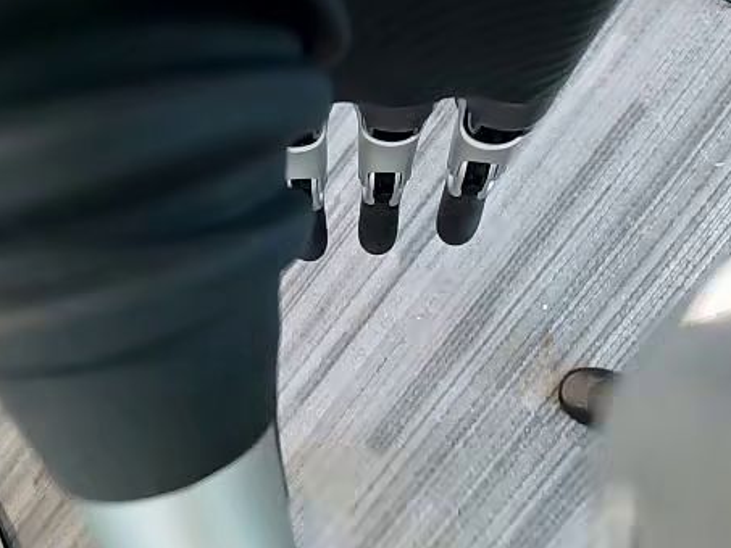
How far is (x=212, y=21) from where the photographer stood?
0.158 ft

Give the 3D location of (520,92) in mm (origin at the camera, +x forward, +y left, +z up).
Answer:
(92, -28, 33)

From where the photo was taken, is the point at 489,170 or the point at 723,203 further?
the point at 723,203

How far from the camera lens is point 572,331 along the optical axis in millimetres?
534

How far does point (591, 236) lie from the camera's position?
0.549 metres

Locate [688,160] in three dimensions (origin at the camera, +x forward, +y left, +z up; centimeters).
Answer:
(53.6, -33.9, 11.9)

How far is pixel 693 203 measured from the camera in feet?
1.726

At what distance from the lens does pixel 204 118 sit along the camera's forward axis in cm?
5.2

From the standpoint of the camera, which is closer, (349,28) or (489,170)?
(349,28)

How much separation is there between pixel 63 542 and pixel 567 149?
2.830 feet

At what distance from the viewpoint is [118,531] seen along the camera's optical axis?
60 millimetres

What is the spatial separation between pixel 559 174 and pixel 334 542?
49.5 cm

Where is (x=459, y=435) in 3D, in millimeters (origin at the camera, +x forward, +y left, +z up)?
(543, -103, -180)

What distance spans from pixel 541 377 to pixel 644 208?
211 mm

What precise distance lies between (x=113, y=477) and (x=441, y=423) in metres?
0.527

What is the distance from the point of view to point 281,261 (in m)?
0.068

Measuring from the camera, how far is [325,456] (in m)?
0.583

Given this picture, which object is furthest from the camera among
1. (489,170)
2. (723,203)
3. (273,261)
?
(723,203)

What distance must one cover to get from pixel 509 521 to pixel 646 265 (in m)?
0.303

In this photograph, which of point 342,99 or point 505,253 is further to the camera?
point 505,253

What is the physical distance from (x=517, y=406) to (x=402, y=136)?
1.498ft

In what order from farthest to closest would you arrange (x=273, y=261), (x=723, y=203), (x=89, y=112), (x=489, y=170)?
(x=723, y=203) > (x=489, y=170) > (x=273, y=261) > (x=89, y=112)

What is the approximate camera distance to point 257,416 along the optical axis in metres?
0.068
